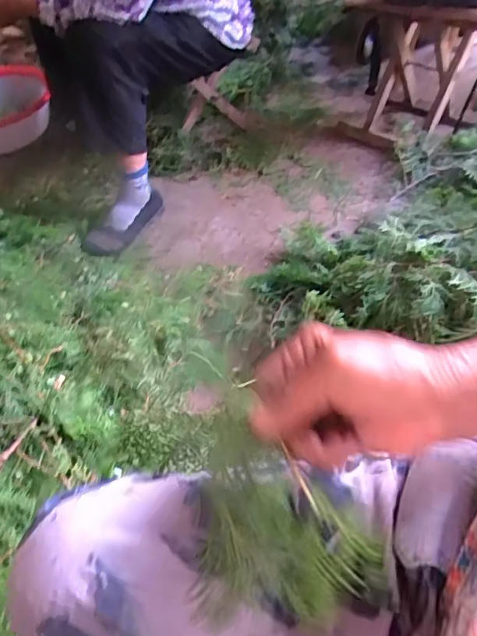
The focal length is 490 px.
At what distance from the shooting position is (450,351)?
0.28 meters

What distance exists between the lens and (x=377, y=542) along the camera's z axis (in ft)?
0.98

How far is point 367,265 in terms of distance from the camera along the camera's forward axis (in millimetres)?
814

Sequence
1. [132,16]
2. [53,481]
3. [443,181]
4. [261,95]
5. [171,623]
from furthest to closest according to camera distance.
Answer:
[261,95] → [443,181] → [132,16] → [53,481] → [171,623]

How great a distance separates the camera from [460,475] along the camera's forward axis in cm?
31.6

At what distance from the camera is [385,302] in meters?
0.76

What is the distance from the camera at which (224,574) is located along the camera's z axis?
285mm

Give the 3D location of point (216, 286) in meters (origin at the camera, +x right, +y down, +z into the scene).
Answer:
(-0.045, -0.063, 0.957)

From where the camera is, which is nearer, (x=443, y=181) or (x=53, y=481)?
(x=53, y=481)

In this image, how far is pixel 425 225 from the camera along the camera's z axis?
962 millimetres

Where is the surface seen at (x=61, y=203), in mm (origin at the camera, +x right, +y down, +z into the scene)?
(-430, -279, 1151)

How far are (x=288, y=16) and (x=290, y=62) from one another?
149mm

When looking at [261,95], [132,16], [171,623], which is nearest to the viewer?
[171,623]

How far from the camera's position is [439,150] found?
111.3 cm

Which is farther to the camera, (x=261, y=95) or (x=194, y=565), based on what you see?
(x=261, y=95)

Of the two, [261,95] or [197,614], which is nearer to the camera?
[197,614]

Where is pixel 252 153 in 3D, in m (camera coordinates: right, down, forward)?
(0.036, -0.428, 1.254)

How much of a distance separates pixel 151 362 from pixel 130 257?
277 mm

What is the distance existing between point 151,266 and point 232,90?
64.3 centimetres

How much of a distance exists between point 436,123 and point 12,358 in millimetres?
1109

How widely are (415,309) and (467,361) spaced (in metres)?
0.46

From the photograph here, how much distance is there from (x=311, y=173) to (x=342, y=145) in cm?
15.9

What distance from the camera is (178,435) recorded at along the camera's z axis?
2.564 feet
